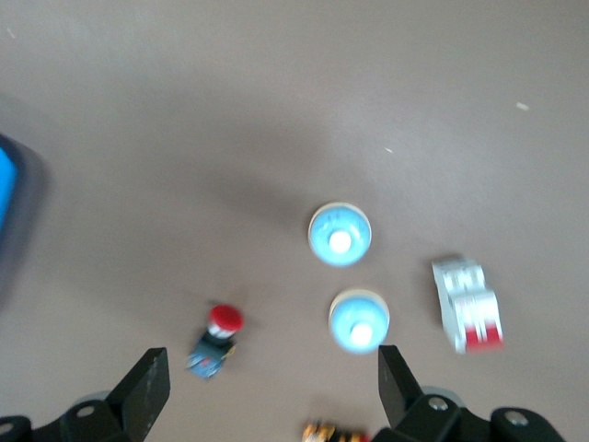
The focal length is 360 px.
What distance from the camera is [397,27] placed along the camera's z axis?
32.8cm

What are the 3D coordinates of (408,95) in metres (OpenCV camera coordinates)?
(0.106, -0.122, 0.339)

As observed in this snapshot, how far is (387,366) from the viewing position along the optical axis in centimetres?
13.0

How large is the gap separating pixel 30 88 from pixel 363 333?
0.430 m

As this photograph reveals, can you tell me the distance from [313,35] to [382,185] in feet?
0.521

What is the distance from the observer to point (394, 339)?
390mm

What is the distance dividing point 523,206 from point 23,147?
1.738ft

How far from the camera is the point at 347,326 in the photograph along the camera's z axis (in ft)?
1.170

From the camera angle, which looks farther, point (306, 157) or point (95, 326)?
point (95, 326)

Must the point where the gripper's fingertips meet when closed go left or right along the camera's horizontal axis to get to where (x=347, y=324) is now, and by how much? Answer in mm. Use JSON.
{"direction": "right", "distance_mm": 62}

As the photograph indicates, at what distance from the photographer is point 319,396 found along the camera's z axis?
414mm

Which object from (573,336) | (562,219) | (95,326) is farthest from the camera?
(95,326)

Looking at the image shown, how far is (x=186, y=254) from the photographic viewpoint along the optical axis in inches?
15.53

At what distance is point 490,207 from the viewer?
0.352 metres

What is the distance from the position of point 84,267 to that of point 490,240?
1.466ft

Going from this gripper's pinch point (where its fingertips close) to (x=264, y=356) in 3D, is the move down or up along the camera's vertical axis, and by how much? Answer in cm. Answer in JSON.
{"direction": "down", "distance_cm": 9.5}

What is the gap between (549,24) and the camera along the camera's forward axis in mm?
315

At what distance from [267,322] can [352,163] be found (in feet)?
0.651

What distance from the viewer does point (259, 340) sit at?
40.7cm

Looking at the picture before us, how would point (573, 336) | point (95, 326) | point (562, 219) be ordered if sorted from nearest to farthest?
point (562, 219)
point (573, 336)
point (95, 326)

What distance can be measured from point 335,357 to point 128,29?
1.339 ft

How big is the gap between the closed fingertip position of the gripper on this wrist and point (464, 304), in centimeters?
21.6

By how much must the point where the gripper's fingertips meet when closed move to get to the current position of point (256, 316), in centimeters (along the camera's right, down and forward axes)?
(-3.5, 4.6, 23.7)

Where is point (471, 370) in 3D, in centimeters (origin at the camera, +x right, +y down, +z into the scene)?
(19.2, 16.3, 38.9)

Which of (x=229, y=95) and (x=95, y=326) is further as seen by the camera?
(x=95, y=326)

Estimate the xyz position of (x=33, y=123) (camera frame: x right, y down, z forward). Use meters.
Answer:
(-0.284, -0.107, 0.381)

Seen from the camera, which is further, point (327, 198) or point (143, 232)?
point (143, 232)
